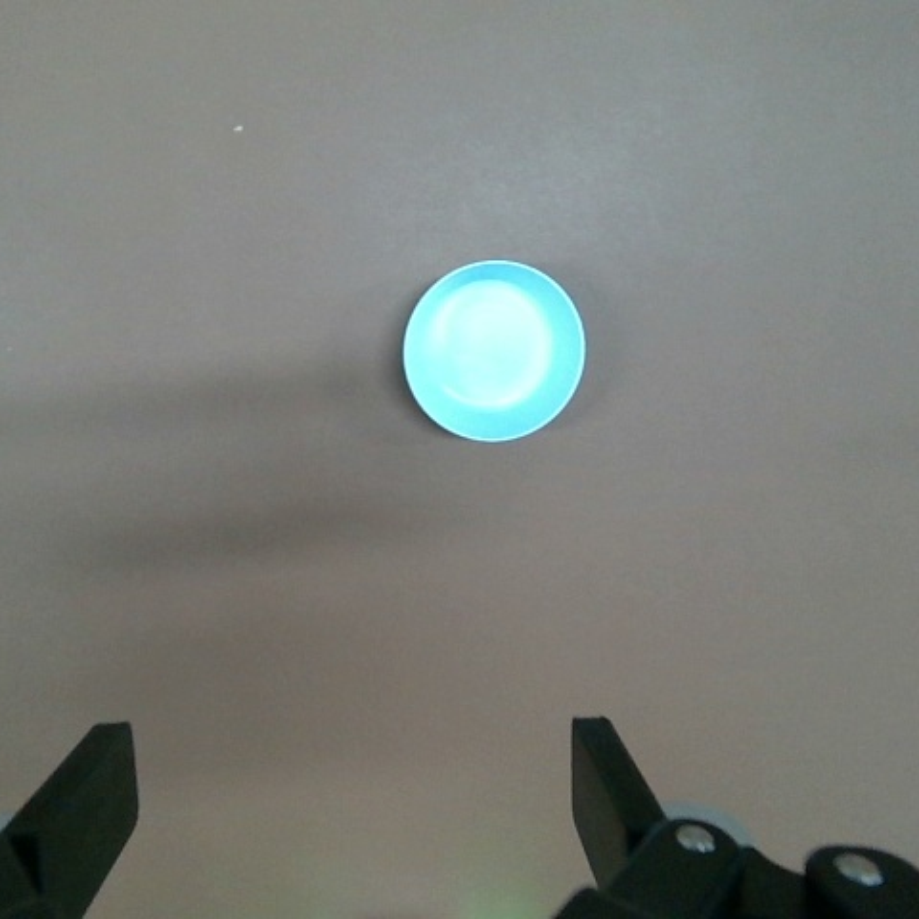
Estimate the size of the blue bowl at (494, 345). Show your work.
Real span ~ 12.3 cm
Edge pixels: (494, 261), (494, 441)
Span in pixels = 441 - 261 = 180 px
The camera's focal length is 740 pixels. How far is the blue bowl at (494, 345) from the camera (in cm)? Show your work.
Depth = focal length * real span / span in pixels = 740 * 12.3 / 180 = 50.6 cm
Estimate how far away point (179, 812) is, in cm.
63.1
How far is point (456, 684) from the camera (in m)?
0.597
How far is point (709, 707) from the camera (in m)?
0.598
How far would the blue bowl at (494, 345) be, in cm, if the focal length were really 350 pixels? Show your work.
Depth = focal length * real span / span in pixels = 350 * 12.3 / 180 = 23.9 cm
